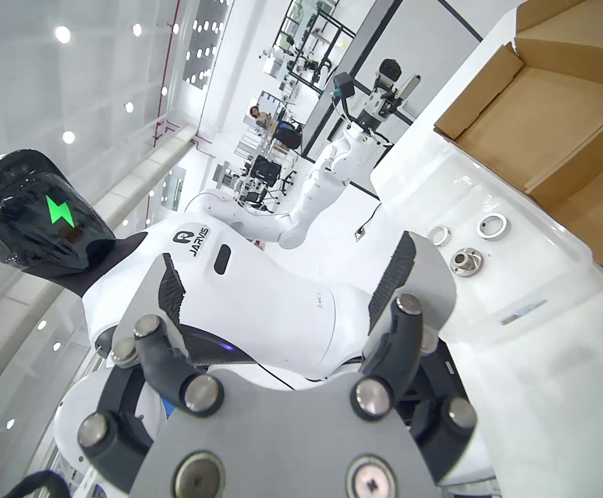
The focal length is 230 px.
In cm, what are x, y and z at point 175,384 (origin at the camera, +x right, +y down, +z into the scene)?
(-3.1, 3.9, 6.1)

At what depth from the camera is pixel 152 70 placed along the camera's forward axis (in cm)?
398.5

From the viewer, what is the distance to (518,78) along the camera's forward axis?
1.408 ft

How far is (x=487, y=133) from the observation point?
0.464 m

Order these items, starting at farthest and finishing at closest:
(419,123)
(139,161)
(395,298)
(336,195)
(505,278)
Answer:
(139,161)
(419,123)
(336,195)
(505,278)
(395,298)

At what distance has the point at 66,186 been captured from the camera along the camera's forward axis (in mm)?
385

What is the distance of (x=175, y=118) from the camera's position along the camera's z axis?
470.6 cm

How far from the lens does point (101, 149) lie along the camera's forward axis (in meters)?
3.700

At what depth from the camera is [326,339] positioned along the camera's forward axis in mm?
458

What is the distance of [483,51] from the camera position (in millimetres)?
556

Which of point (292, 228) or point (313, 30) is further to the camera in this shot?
point (313, 30)

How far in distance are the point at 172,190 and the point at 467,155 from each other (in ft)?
18.954

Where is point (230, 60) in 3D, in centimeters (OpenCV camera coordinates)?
(-108.8, -335.5, 404.3)

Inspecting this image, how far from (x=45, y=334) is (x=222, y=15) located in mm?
6039

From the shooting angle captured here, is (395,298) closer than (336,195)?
Yes

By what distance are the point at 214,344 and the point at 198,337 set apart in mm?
30

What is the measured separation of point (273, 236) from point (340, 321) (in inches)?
13.61

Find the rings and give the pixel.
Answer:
(481, 227)
